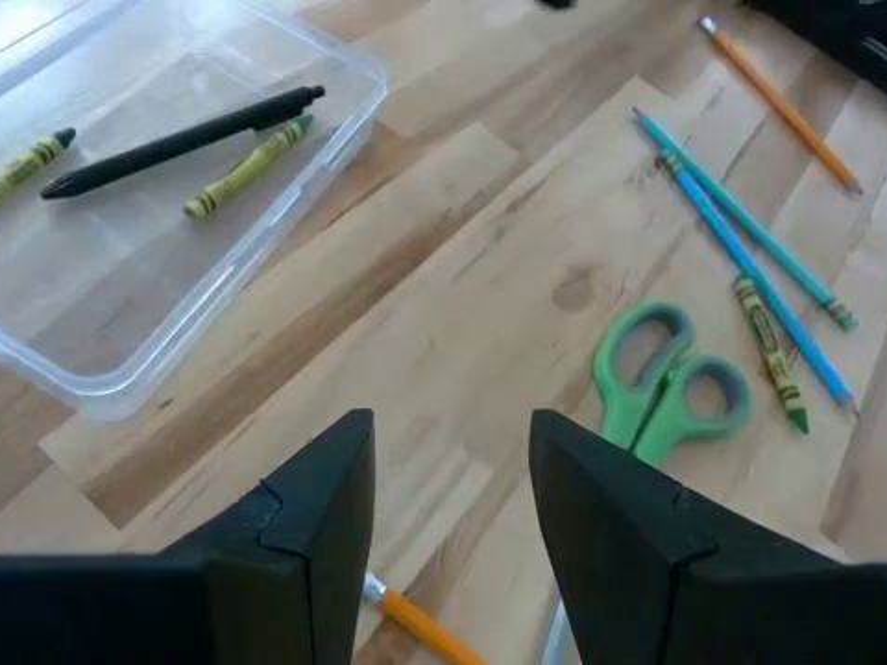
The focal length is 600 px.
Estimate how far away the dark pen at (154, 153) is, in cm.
29.1
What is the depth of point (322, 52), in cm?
34.8
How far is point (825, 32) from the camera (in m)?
0.51
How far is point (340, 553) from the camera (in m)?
0.07
